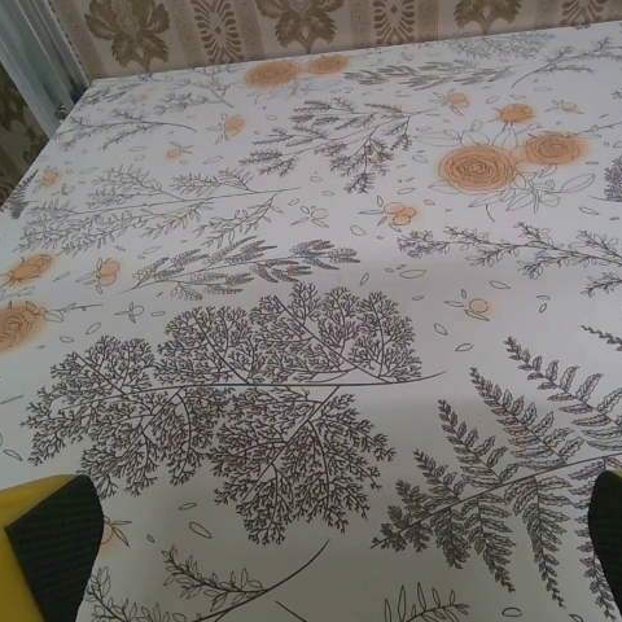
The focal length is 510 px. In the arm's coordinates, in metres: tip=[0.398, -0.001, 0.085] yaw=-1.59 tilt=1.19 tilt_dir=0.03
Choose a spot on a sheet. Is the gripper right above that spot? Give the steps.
Sheet: at (342, 311)
Going straight down, the gripper lands at: (371, 591)
Gap right in the image ~ -0.007 m
Gap up in the image ~ 0.106 m
Image right, in the arm's axes = (cos(yaw), sin(yaw)) = (cos(-1.59), sin(-1.59)) = (-0.019, -1.000)
Image up, in the arm's axes = (-sin(yaw), cos(yaw)) = (1.000, -0.019)
Move = gap right * image right + gap up * image up = -0.007 * (-0.019, -1.000) + 0.106 * (1.000, -0.019) = (0.106, 0.005) m
Goal = tip + move = (0.398, -0.001) + (0.106, 0.005) = (0.504, 0.004) m
Length of the move = sqrt(0.106**2 + 0.005**2) = 0.106 m
Lined up (within 0.02 m)? 0.106 >= 0.02, so no
